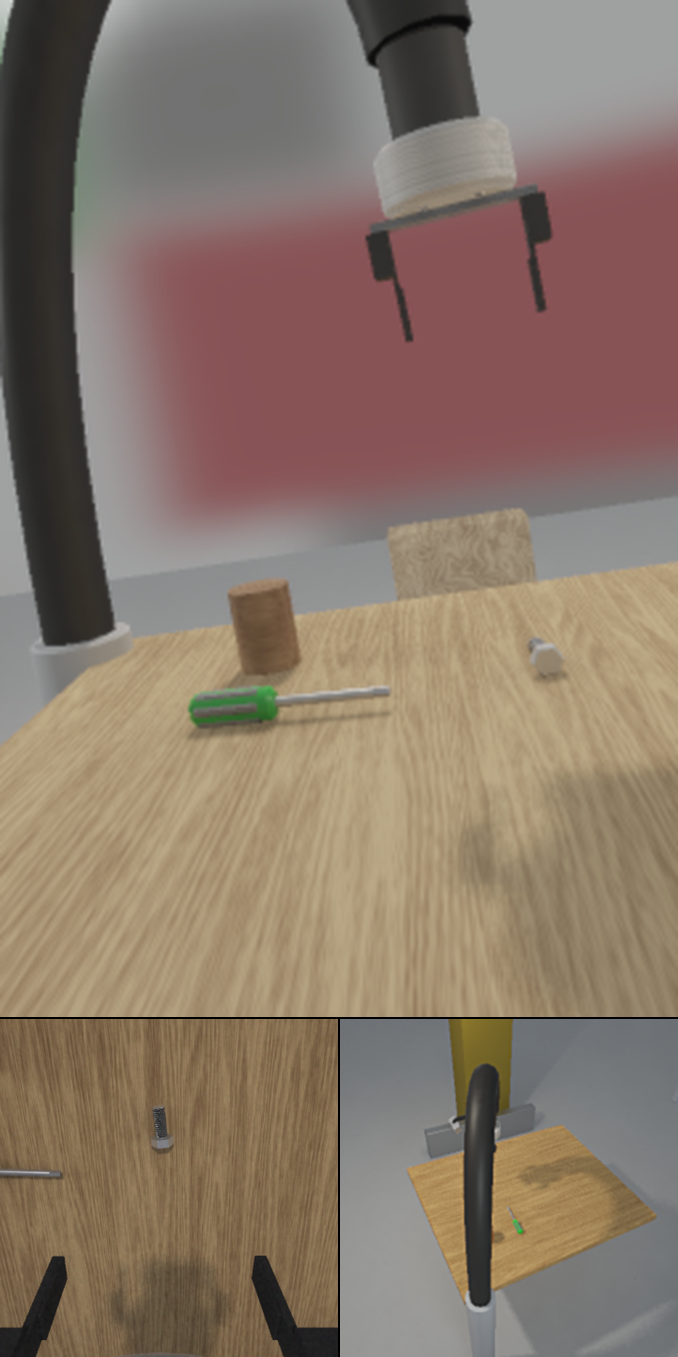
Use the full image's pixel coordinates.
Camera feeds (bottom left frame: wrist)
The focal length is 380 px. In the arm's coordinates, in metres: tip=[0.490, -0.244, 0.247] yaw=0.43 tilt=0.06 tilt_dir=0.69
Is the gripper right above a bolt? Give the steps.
Bolt: at (161, 1129)
Where the gripper would land: (146, 1124)
Offset right in the picture ≈ 0.014 m
Offset up in the picture ≈ -0.001 m
Picture right, in the arm's axes = (cos(yaw), sin(yaw)) = (cos(0.43), sin(0.43)) = (0.909, 0.417)
Picture up, in the arm's axes = (-sin(yaw), cos(yaw)) = (-0.417, 0.909)
Move = offset right · picture right + offset up · picture up = 0.014 · (0.909, 0.417) + (-0.001) · (-0.417, 0.909) = (0.013, 0.005) m
Target = tip + move = (0.490, -0.244) + (0.013, 0.005) = (0.503, -0.239) m
Length of the move = √(0.013² + 0.005²) = 0.014 m
Lined up (within 0.02 m)? 0.014 < 0.02, so yes
